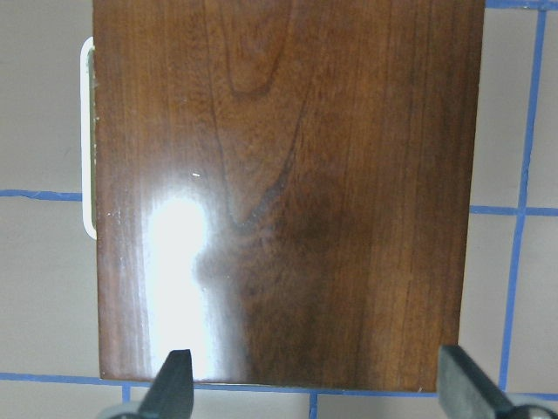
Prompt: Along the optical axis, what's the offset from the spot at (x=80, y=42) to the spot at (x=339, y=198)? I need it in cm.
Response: -19.6 centimetres

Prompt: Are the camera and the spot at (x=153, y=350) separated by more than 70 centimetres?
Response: no

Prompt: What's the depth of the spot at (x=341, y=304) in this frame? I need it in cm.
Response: 28.6 centimetres

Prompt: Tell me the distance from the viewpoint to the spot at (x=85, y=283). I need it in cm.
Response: 50.5 centimetres

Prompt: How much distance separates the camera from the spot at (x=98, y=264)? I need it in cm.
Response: 28.2 centimetres

